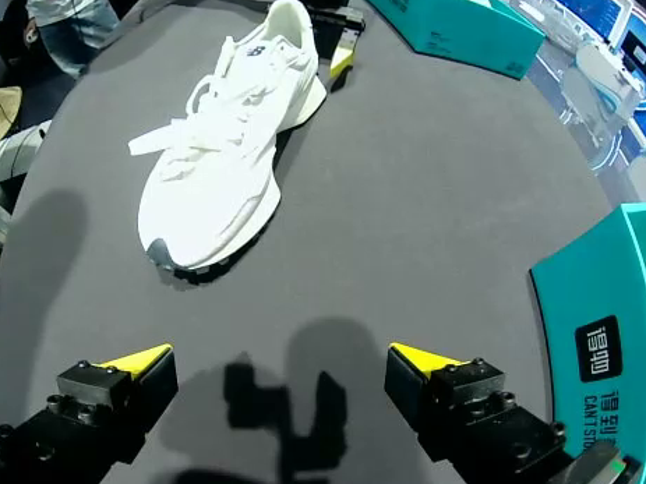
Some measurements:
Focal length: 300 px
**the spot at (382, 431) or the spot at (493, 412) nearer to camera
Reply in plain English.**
The spot at (493, 412) is in front.

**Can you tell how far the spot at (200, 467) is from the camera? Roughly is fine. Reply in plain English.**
0.16 meters or so.

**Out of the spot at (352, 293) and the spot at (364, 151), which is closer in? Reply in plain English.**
The spot at (352, 293) is closer to the camera.

